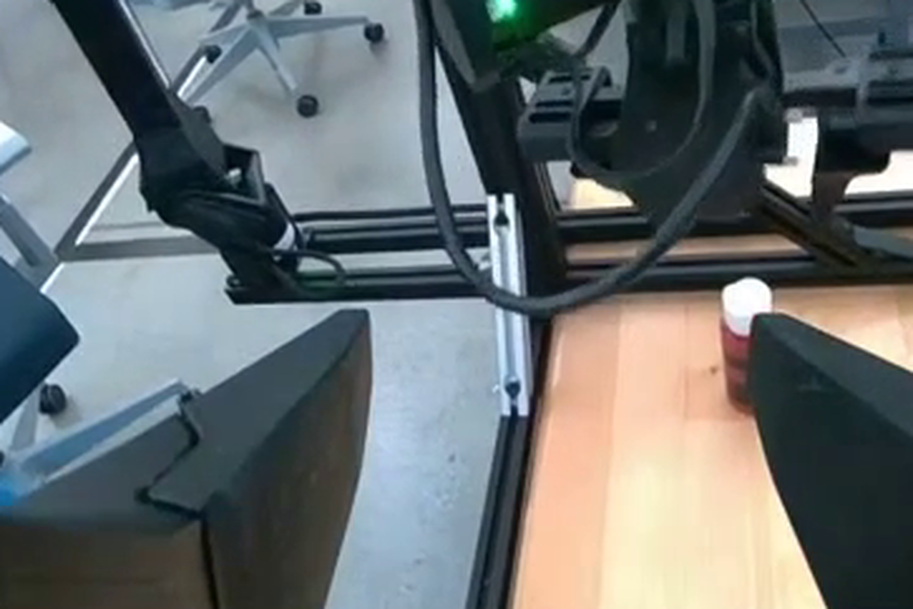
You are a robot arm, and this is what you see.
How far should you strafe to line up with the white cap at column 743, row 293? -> 13.2cm to the right.
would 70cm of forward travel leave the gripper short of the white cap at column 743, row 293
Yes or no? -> No
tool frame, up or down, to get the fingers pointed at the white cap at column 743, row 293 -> Down.
